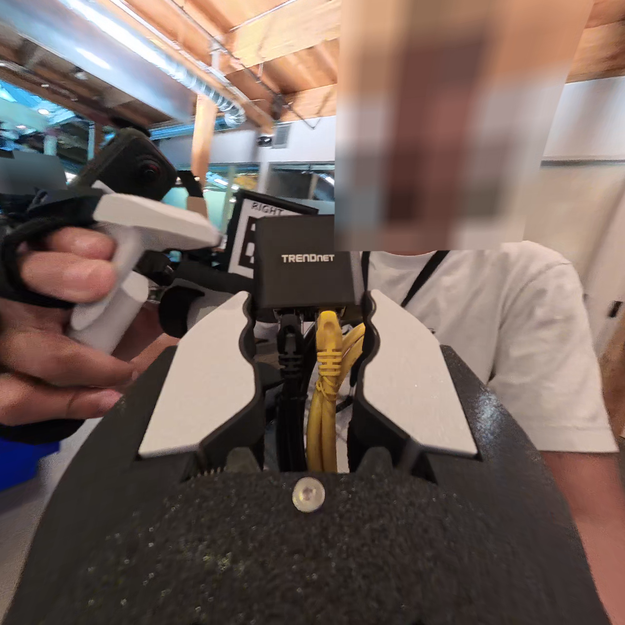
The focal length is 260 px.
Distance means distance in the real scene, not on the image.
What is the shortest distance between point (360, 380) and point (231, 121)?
4957 millimetres

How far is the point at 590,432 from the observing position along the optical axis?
0.260 meters

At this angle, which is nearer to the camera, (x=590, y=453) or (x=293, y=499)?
(x=293, y=499)

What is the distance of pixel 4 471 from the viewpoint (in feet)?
0.840

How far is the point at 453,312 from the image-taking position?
37.6cm

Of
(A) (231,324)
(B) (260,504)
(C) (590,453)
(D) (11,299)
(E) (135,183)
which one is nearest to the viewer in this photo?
(B) (260,504)

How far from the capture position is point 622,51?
233.4cm

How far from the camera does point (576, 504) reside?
240 millimetres

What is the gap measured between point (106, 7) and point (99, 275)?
4133mm

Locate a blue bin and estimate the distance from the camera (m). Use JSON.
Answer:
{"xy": [20, 463], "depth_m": 0.265}

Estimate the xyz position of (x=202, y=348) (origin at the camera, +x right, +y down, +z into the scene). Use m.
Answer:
(-0.037, 0.012, 0.088)

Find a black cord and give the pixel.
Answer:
(289,341)

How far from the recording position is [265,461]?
0.414 metres

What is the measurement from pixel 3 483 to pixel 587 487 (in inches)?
22.07

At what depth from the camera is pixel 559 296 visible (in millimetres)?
317

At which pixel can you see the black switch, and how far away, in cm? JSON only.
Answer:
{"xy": [301, 270], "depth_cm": 12.1}

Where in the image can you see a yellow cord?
(328,341)

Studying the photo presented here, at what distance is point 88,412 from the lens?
5.49 inches

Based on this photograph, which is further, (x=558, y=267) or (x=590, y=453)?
(x=558, y=267)

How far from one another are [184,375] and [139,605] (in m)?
0.049

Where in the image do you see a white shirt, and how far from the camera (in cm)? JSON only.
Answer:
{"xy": [473, 338], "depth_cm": 36.4}

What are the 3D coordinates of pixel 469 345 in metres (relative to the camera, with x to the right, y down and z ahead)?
(0.219, 0.046, 0.365)
